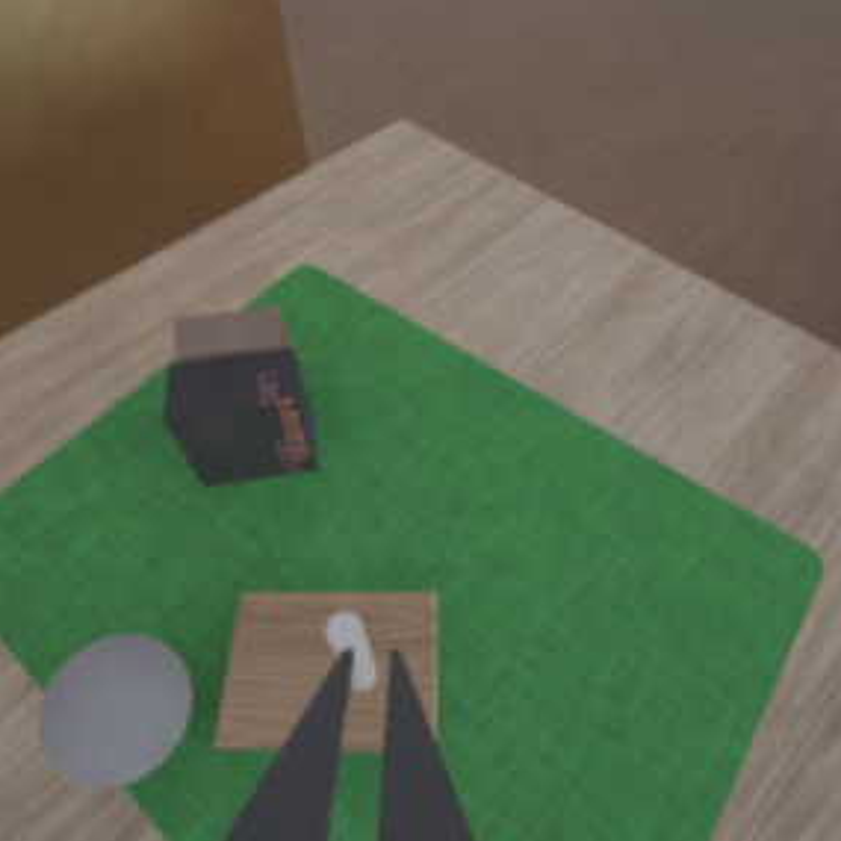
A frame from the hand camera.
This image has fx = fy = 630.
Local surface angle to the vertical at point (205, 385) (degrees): 90
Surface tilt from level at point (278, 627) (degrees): 0
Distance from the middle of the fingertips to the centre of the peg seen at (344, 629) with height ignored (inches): 1.2
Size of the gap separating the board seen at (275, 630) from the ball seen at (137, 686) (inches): 0.5
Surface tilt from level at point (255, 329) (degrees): 20
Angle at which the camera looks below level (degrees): 56
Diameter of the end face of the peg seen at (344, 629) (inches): 0.5
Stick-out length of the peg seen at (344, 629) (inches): 2.6
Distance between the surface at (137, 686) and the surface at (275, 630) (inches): 2.6
